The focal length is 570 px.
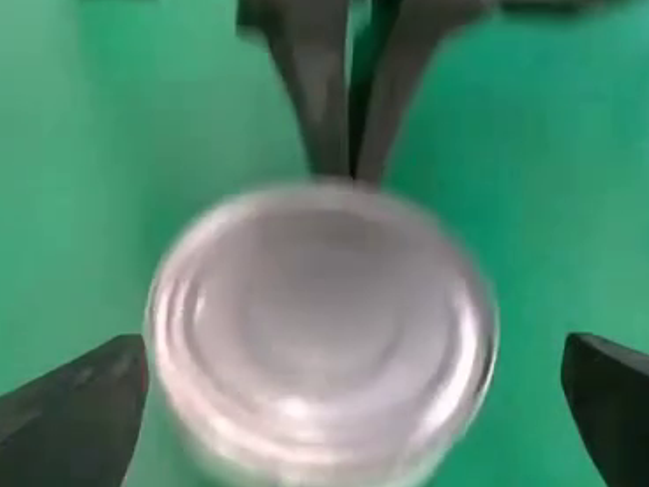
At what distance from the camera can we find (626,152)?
0.822 ft

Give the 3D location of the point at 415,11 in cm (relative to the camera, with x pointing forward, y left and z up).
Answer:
(15.6, -2.4, 6.2)

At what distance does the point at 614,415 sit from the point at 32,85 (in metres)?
0.264

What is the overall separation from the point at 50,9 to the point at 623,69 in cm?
30.3

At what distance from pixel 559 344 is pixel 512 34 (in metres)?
0.199

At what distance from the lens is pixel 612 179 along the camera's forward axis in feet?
0.780

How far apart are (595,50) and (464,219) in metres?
0.161

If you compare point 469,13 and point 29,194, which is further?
point 29,194

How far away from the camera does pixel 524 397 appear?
0.167 metres

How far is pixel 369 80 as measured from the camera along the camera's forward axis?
6.67 inches

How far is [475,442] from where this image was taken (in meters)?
0.157

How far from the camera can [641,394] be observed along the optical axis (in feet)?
0.280

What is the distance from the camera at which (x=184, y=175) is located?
22.2 cm

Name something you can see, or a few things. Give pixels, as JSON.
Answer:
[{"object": "tin", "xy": [323, 346]}]

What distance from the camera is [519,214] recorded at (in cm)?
21.9

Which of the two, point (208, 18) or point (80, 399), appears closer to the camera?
point (80, 399)

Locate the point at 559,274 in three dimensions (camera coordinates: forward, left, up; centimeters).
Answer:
(20.1, -8.1, -1.1)

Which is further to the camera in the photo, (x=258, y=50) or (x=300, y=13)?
(x=258, y=50)
